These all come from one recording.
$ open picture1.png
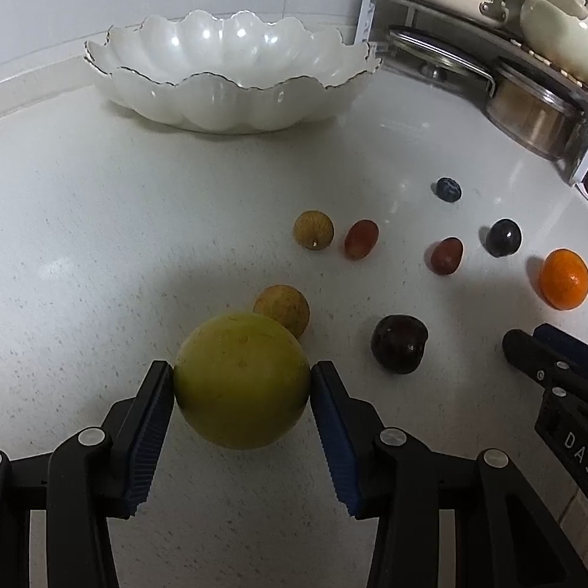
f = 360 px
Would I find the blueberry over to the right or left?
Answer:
right
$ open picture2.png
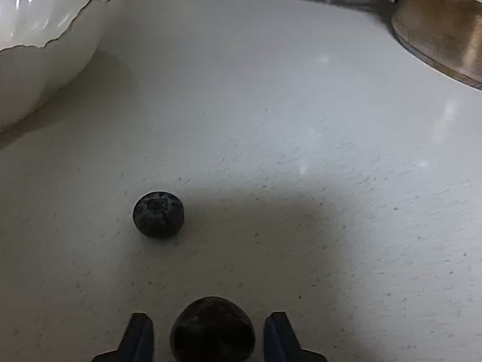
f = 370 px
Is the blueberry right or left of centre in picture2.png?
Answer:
left
